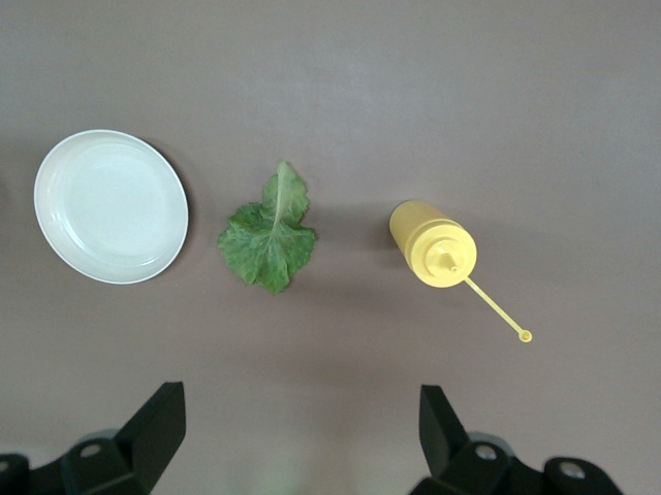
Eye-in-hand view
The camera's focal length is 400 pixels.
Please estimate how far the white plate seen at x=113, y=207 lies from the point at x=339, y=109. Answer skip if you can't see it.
About 32.2 cm.
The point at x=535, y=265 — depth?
About 53.4 cm.
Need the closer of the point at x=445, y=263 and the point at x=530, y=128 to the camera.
The nearer one is the point at x=445, y=263.
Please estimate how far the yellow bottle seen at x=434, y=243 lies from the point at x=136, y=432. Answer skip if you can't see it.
That's roughly 29.2 cm.
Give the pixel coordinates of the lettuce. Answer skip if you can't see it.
x=268, y=233
